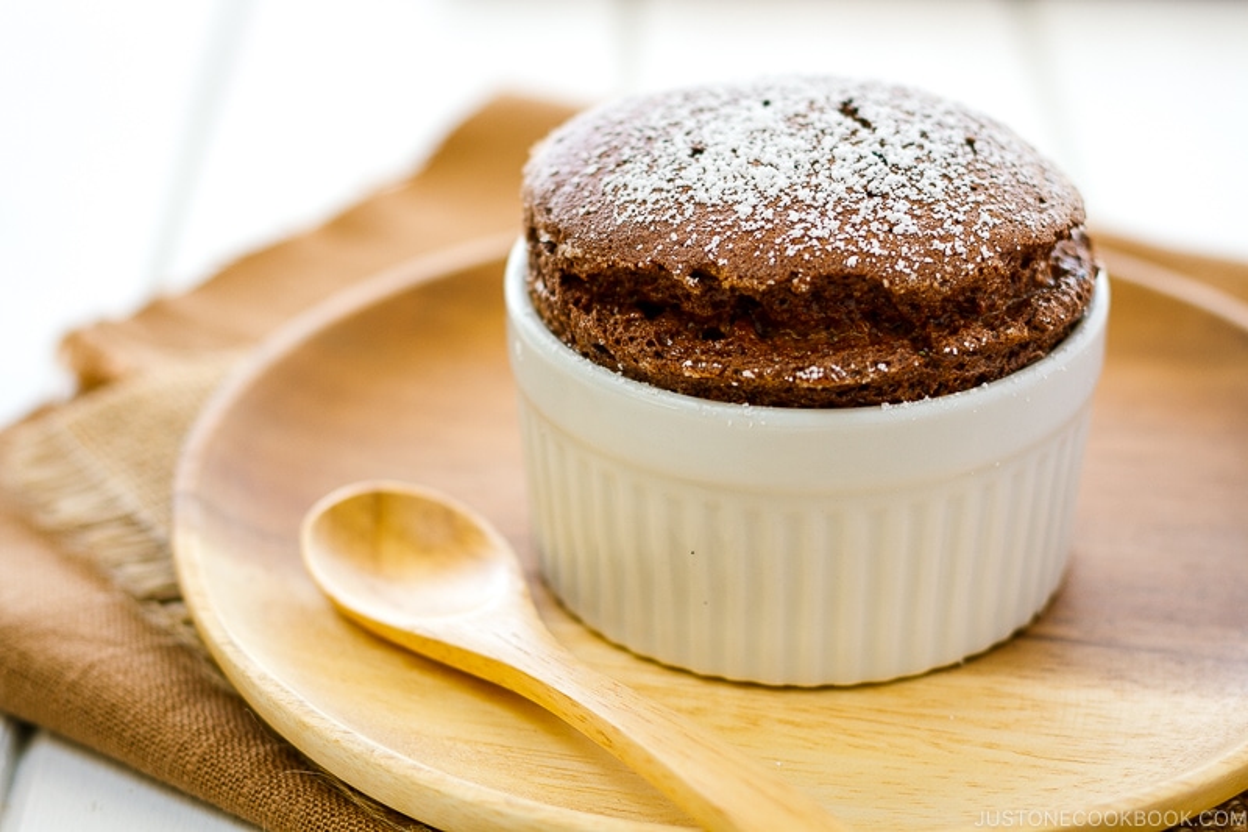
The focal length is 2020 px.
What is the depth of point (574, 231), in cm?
31.4
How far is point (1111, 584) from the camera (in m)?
0.35
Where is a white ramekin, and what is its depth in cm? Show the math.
Pixel: (801, 514)
Endpoints: (529, 495), (1067, 523)
Size in pixels = √((1067 − 529)² + (523 − 495)²) = 539 px
Physical size ≈ 8.5 cm
Depth = focal length × physical size / size in pixels = 2020 × 8.5 / 539 = 31.9 cm
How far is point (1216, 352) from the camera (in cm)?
40.1
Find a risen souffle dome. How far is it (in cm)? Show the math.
Pixel: (804, 242)
Endpoints: (528, 228), (1094, 266)
Size in pixels = √((1094 − 528)² + (266 − 228)²) = 567 px
Physical size ≈ 8.6 cm
Depth = focal length × physical size / size in pixels = 2020 × 8.6 / 567 = 30.6 cm
